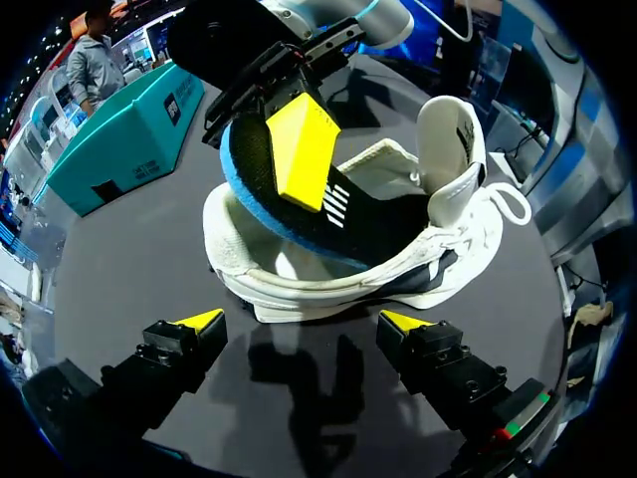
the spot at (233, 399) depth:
0.142 m
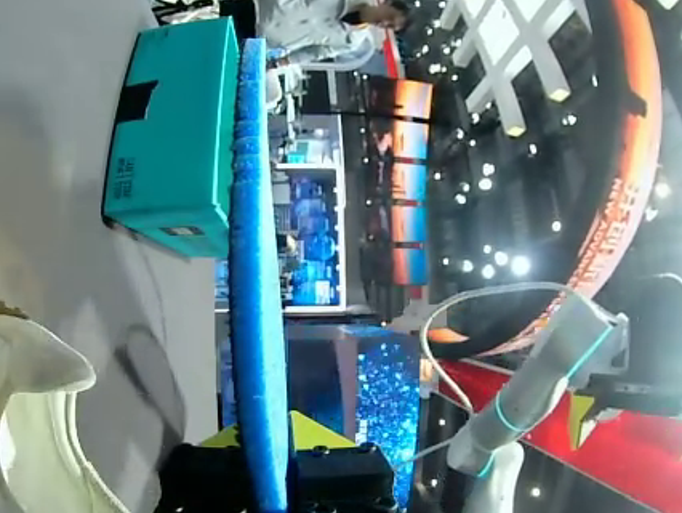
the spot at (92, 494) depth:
0.124 m
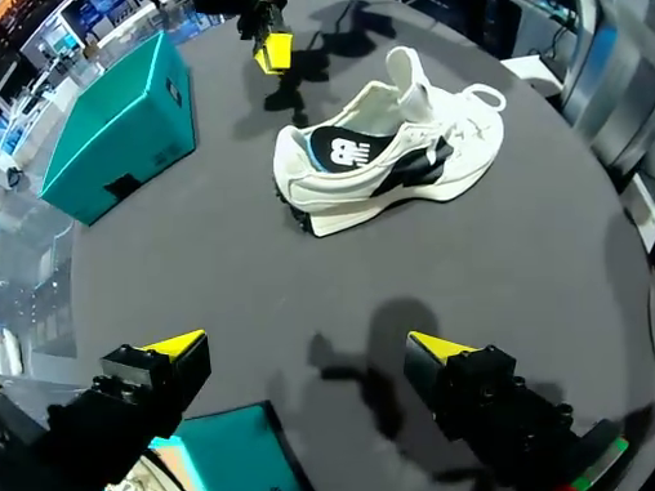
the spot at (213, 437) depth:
0.156 m
